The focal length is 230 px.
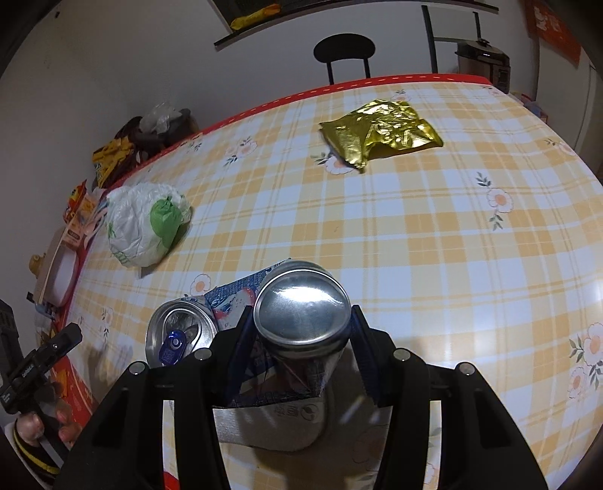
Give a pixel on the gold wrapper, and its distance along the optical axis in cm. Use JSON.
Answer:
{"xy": [381, 134], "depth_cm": 22.0}

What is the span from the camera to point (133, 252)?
236 millimetres

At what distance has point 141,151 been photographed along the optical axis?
874 millimetres

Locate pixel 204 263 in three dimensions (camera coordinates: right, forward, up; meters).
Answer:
(-0.110, 0.251, -0.014)

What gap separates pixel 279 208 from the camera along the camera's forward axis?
24.7cm

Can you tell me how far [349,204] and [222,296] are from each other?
14.2cm

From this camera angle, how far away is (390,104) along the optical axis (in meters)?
0.247

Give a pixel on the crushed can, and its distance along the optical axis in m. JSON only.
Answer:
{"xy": [302, 313], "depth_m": 0.104}

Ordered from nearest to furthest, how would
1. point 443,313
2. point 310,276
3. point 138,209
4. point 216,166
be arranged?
point 310,276, point 443,313, point 138,209, point 216,166

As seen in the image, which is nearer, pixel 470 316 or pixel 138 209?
pixel 470 316

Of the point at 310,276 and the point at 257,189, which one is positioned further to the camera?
the point at 257,189

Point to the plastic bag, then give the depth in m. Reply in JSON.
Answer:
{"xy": [145, 224], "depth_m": 0.233}

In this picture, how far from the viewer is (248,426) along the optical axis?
0.131 metres

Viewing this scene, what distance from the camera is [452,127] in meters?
0.216

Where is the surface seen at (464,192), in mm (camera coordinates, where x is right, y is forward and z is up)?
(156, 175, 56)

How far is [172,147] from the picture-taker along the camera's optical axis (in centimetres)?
53.8

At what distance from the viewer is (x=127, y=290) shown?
0.293 metres

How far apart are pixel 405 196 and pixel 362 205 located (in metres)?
0.043

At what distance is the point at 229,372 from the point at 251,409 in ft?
0.326

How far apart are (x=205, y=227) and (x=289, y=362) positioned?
0.234m
